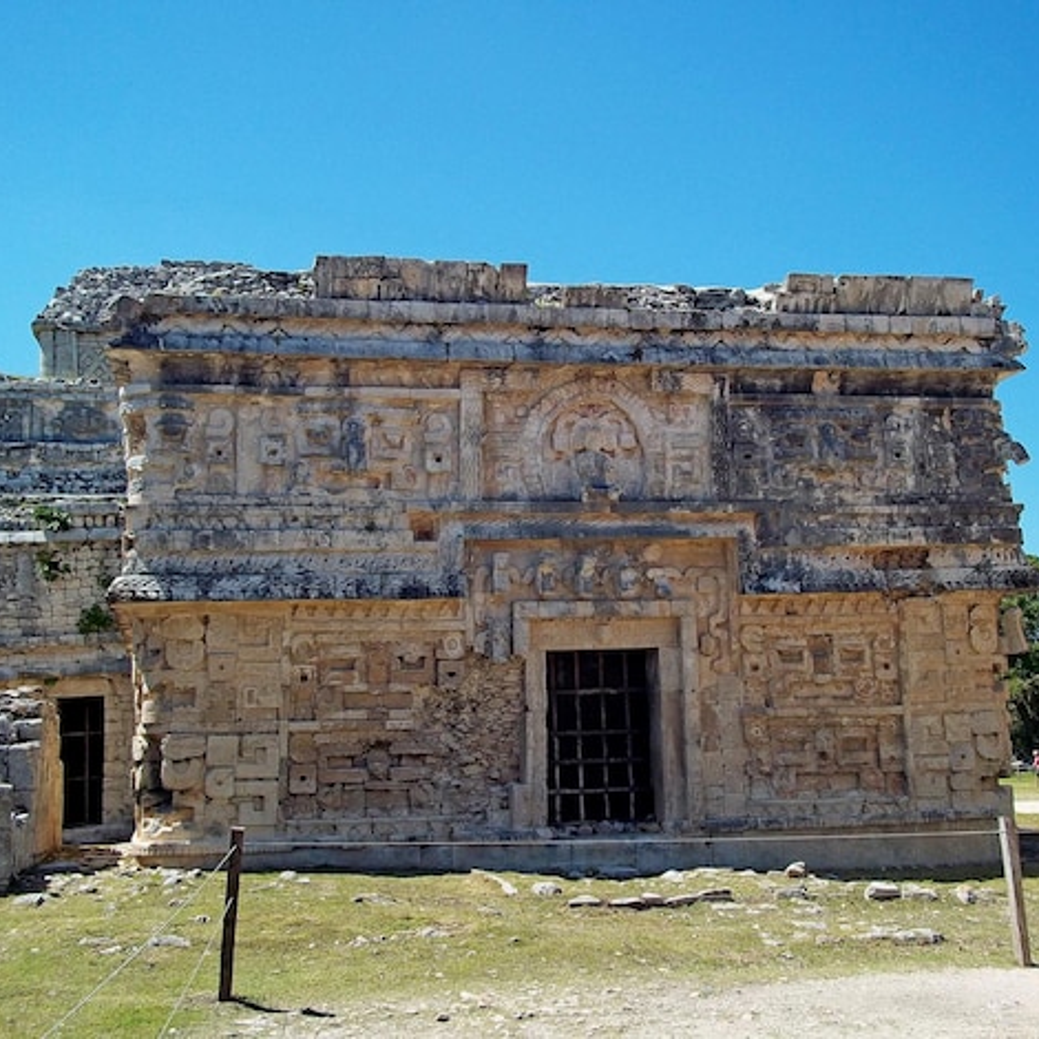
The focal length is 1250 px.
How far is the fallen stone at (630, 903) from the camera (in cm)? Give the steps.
Opposite edges: (607, 902), (660, 902)
Physical size ≈ 40.6 cm
Size in the image = 660 - 607 = 53 px
Depth = focal length * physical size / size in the image = 1250 * 40.6 / 53 = 957.5 cm
